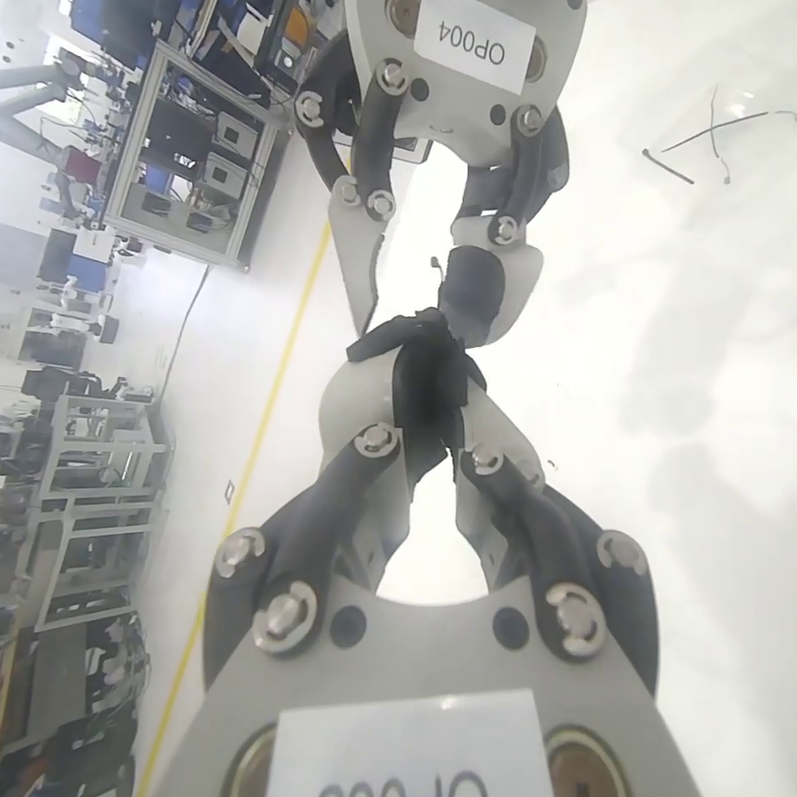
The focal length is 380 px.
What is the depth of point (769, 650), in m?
0.246
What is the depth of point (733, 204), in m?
0.309
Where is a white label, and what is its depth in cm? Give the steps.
Position in the image: (463, 34)
Opposite edges: (419, 15), (528, 59)
Span in pixels = √((528 − 419)² + (59 − 15)²) = 118 px
True span ≈ 3.5 cm
Distance from the camera = focal length × true span ÷ span in pixels = 380 × 3.5 ÷ 118 = 11.3 cm
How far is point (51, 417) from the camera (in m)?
3.434
